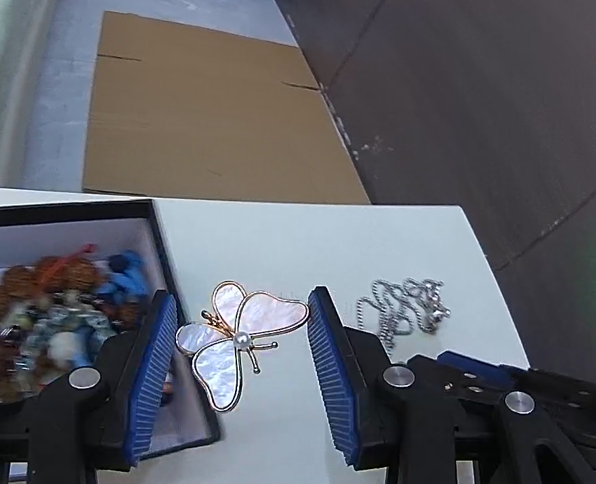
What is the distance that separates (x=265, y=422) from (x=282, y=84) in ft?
3.701

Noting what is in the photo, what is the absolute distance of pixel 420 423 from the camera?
6.9 cm

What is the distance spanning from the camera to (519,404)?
7.2 cm

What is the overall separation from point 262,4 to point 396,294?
1509mm

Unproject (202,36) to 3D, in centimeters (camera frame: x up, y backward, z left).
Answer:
(63.3, -115.5, 28.5)

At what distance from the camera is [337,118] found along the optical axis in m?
1.190

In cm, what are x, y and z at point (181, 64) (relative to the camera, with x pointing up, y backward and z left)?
(48.5, -103.8, 31.3)

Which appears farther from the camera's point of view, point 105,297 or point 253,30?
point 253,30

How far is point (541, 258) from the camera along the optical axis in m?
0.665

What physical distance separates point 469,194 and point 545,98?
25.5cm

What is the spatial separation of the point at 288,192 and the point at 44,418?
35.99 inches

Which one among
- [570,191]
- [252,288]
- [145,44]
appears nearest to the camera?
[252,288]

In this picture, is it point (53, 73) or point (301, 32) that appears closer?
point (53, 73)

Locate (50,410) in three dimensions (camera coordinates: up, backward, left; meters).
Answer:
(-0.033, -0.063, 0.044)

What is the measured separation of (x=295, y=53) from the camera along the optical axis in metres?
1.328

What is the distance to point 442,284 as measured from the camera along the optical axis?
346 millimetres

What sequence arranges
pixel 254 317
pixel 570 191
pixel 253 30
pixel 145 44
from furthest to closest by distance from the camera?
pixel 253 30, pixel 145 44, pixel 570 191, pixel 254 317

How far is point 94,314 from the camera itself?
0.551 ft

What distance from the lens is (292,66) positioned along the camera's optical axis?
4.174 feet

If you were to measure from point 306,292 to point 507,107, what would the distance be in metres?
0.660

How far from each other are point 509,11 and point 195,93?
78.6 centimetres

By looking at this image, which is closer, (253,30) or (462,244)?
(462,244)

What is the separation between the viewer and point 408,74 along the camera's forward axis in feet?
3.083
